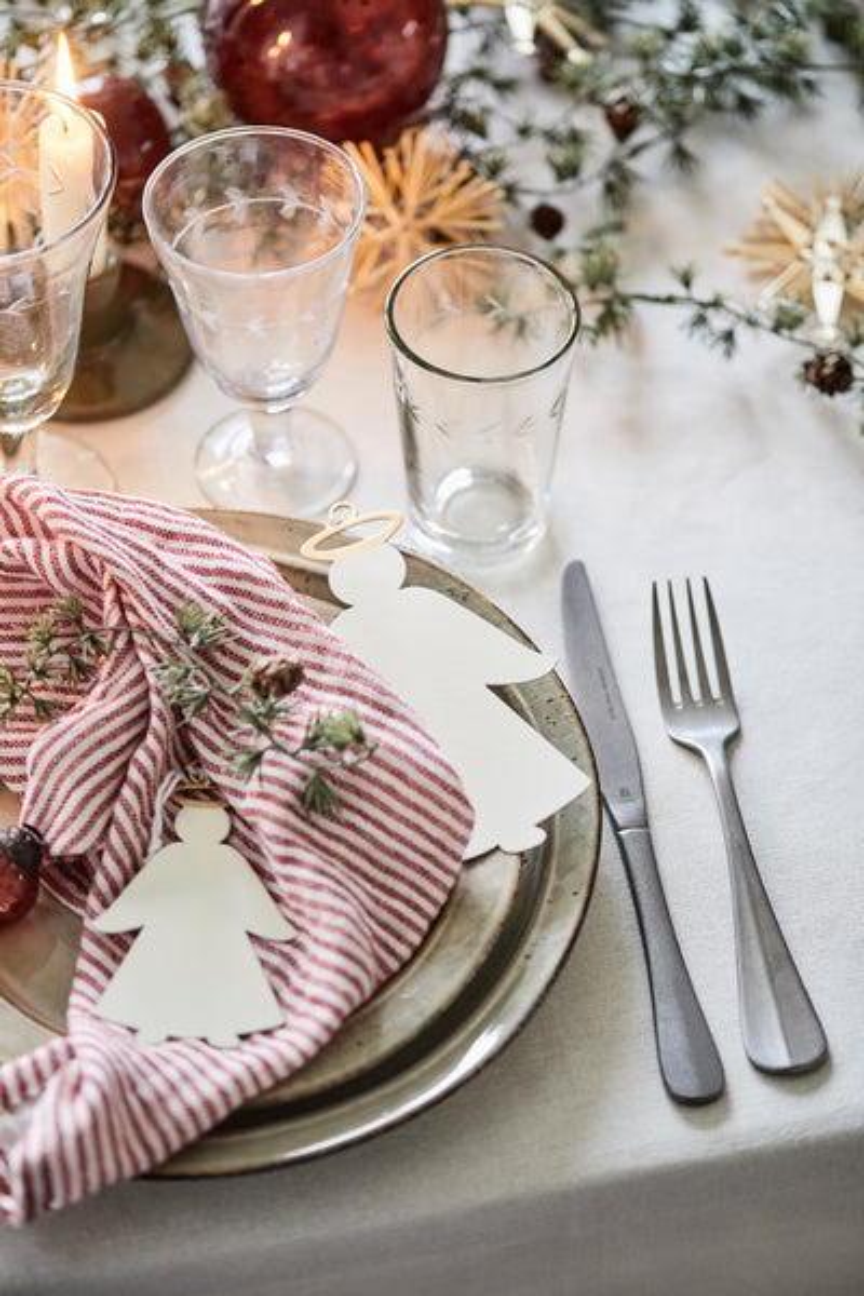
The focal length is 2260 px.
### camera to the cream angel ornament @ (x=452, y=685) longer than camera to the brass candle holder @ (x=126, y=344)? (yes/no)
No

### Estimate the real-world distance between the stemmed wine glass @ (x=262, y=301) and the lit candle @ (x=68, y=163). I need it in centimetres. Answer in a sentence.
The distance is about 9.1 cm.

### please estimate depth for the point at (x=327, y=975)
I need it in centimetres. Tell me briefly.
71.4 cm or so.

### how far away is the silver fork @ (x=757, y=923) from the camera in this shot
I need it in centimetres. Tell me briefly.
Approximately 78.2 cm.

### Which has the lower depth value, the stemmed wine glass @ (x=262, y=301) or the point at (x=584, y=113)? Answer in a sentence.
The stemmed wine glass @ (x=262, y=301) is nearer the lens.

